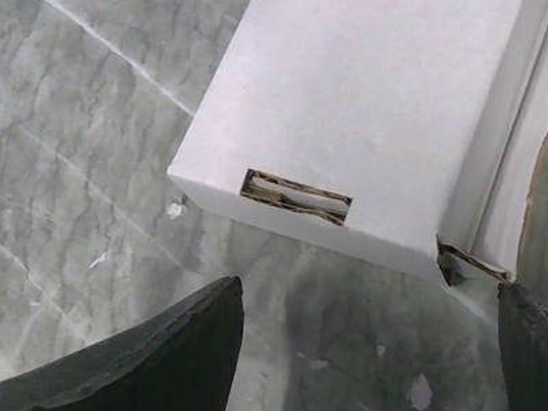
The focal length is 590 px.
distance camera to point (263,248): 0.179 m
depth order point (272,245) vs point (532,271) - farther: point (272,245)
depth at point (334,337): 0.161 m
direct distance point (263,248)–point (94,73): 0.099 m
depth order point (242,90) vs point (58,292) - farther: point (58,292)
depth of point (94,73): 0.230 m
